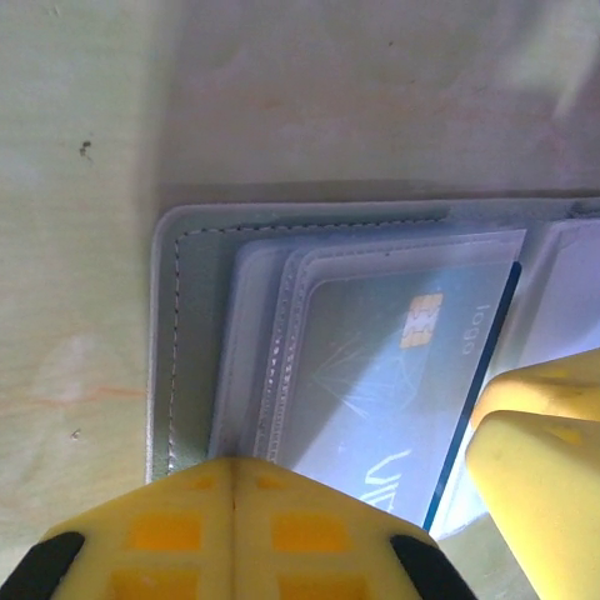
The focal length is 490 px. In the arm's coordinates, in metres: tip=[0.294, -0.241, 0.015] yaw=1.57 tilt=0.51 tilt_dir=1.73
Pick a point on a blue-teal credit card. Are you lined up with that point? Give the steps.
Blue-teal credit card: pixel (394, 355)
Going straight down, the gripper lands at: (234, 453)
Error right in the image ≈ 0.035 m
Error up in the image ≈ 0.014 m
Image right, in the arm's axes = (cos(yaw), sin(yaw)) = (cos(1.57), sin(1.57)) = (0.001, 1.000)
Image up, in the arm's axes = (-sin(yaw), cos(yaw)) = (-1.000, 0.001)
Move = error right × image right + error up × image up = 0.035 × (0.001, 1.000) + 0.014 × (-1.000, 0.001) = (-0.014, 0.035) m
Goal = tip + move = (0.294, -0.241) + (-0.014, 0.035) = (0.280, -0.206) m
Length of the move = √((-0.014)² + 0.035²) = 0.038 m
Lined up (within 0.02 m)? 0.038 ≥ 0.02, so no
